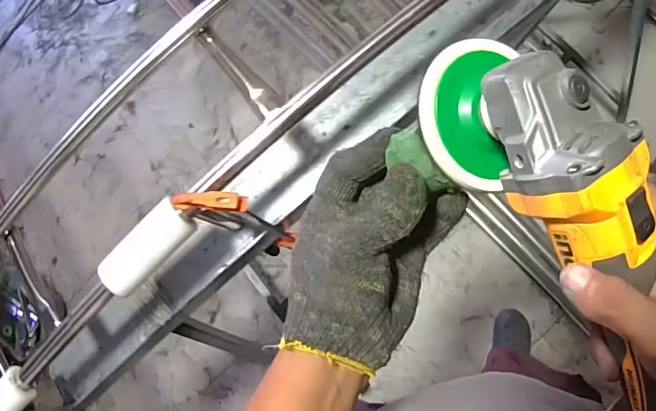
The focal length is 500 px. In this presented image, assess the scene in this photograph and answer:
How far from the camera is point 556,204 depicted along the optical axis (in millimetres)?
231

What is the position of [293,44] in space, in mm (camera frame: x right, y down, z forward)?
(-136, -598, 1782)

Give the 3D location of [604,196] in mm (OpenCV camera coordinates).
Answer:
(135, -3, 217)

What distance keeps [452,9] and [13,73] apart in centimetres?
242.9

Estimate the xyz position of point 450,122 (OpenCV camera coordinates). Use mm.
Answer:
(72, -49, 285)

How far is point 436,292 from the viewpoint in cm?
151.6

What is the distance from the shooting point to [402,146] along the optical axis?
0.294 m

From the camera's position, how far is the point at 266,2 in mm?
1901

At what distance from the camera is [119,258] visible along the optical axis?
0.515 m

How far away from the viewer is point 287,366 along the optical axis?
32.2 centimetres

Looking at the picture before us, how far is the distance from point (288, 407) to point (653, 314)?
0.234 m

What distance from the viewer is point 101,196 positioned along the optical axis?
73.34 inches

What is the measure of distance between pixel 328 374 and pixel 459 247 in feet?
4.260

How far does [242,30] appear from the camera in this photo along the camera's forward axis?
6.042ft

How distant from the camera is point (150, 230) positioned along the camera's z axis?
51.5 cm
